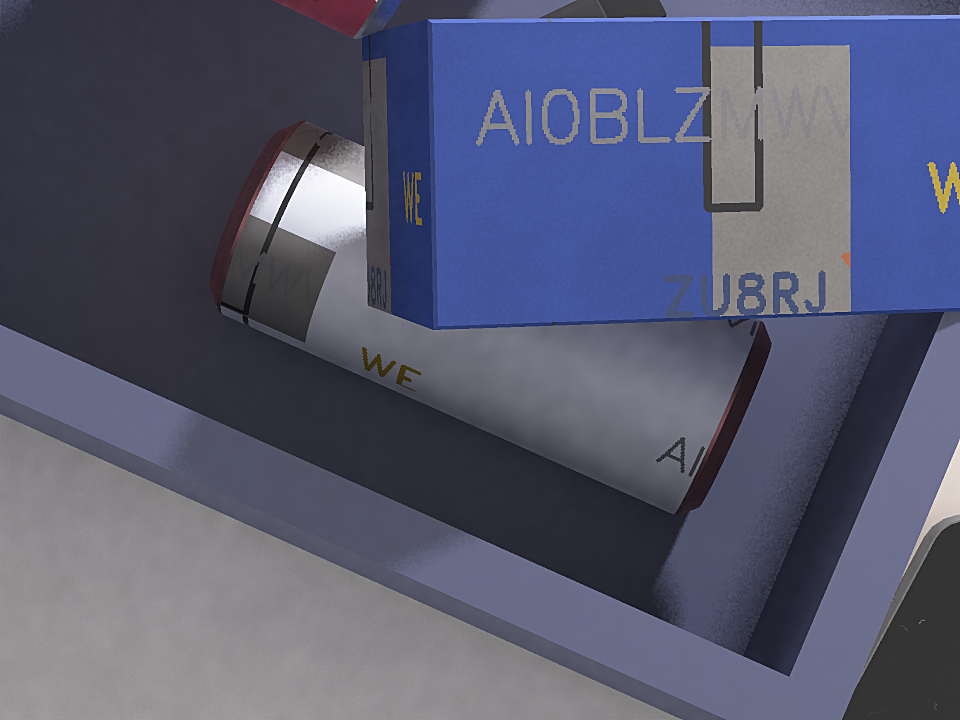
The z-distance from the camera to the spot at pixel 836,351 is 65.1 centimetres.
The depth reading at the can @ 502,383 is 60.2 centimetres.
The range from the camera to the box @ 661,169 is 51.5 centimetres.
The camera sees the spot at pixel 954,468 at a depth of 65.0 centimetres.
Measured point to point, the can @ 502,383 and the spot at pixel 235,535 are 9.3 centimetres apart.
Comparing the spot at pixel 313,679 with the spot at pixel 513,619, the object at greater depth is the spot at pixel 313,679.
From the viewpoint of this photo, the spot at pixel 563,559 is 64.3 centimetres away.
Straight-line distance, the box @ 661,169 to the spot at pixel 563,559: 15.8 centimetres.
